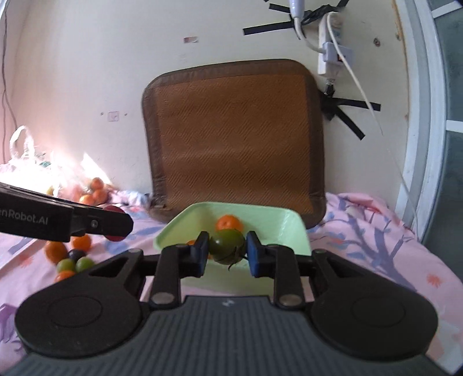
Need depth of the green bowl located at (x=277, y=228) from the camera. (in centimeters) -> That's 33.2 centimeters.
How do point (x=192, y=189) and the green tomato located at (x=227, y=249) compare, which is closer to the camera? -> the green tomato located at (x=227, y=249)
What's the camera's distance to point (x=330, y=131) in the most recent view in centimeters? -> Close to 42.9 centimeters.
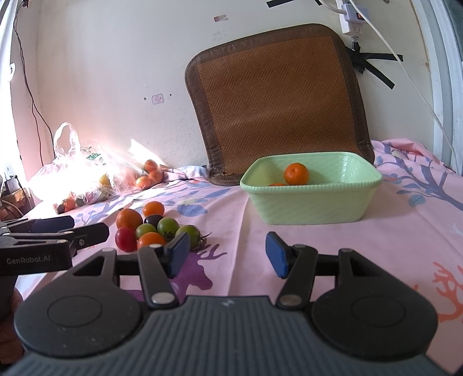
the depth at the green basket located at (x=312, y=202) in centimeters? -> Looks like 21.9 centimeters.
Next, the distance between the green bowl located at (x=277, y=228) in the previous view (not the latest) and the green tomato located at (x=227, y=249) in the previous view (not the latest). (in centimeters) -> My estimate is 21.3 centimeters.
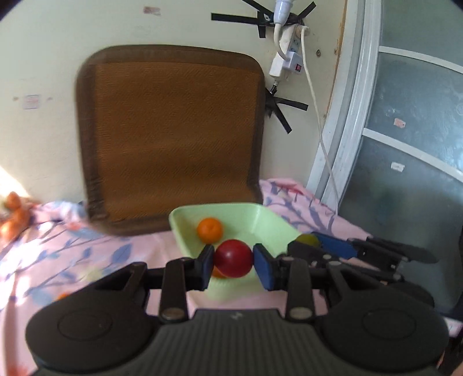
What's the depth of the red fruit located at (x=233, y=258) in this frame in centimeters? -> The depth is 14.1 centimeters.
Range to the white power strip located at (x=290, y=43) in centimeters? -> About 37.7 centimeters.
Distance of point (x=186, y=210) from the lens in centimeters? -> That's 33.0 centimeters.
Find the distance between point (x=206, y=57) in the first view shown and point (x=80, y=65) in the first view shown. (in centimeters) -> Estimated: 37.3 centimeters.
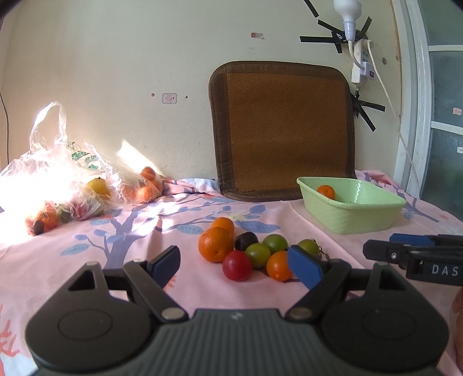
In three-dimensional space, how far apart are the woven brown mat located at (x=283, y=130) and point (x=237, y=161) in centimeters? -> approx 13.6 centimeters
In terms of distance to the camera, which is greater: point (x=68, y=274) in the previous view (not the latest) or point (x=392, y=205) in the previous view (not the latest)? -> Looks like point (x=392, y=205) in the previous view (not the latest).
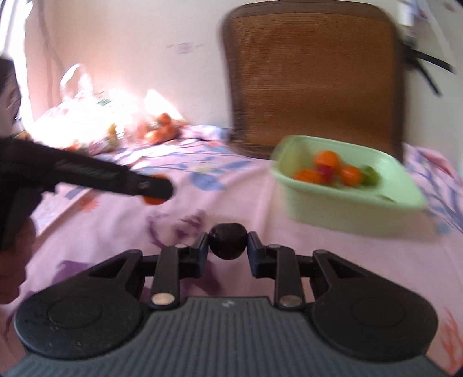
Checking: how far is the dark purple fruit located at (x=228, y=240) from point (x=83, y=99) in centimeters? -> 48.1 centimeters or so.
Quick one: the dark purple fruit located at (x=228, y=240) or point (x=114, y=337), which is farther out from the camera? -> The dark purple fruit located at (x=228, y=240), I'd say.
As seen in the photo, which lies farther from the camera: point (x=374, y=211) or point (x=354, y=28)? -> Point (x=354, y=28) is deeper.
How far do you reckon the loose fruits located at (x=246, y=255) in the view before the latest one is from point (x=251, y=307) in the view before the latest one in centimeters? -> ~5.4 centimeters
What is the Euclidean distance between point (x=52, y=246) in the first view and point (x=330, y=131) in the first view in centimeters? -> Just about 55.3 centimeters.
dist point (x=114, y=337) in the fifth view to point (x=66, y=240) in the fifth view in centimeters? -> Estimated: 21.8 centimeters.
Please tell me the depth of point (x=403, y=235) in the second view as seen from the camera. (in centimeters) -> Roughly 17.0 centimeters from the viewpoint.
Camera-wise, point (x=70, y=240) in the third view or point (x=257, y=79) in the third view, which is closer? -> It looks like point (x=70, y=240) in the third view is nearer.
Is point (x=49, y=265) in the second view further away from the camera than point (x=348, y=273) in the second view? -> yes
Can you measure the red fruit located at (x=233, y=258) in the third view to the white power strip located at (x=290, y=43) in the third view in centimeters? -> Just about 46.8 centimeters.
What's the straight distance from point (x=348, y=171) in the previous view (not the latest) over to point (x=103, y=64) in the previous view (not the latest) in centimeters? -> Around 70.7 centimeters, point to point.
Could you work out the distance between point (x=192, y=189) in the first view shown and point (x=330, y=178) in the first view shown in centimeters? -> Just about 31.6 centimeters.
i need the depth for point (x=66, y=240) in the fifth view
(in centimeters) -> Around 18.8 centimeters.
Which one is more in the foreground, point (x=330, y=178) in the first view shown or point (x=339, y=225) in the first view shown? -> Going with point (x=339, y=225) in the first view shown.
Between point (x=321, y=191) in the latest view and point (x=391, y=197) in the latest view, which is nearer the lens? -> point (x=321, y=191) in the latest view
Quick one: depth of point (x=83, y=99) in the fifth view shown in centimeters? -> It's roughly 39.1 centimeters from the lens.
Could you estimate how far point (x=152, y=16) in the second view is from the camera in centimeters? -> Roughly 42.3 centimeters from the viewpoint.
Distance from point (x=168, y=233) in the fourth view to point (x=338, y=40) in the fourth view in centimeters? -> 65.0 centimeters or so.
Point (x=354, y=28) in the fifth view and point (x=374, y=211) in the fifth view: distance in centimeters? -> Roughly 36.0 centimeters in a straight line.
